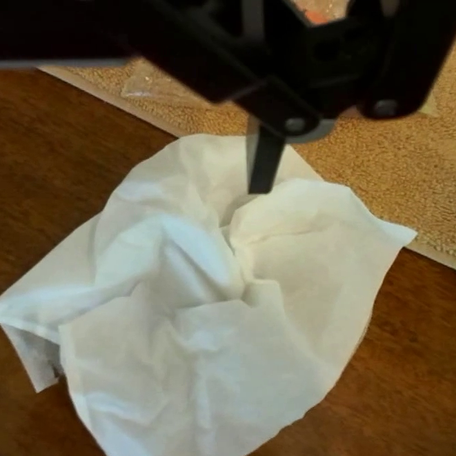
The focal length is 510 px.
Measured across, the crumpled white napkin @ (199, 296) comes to 0.149 meters.
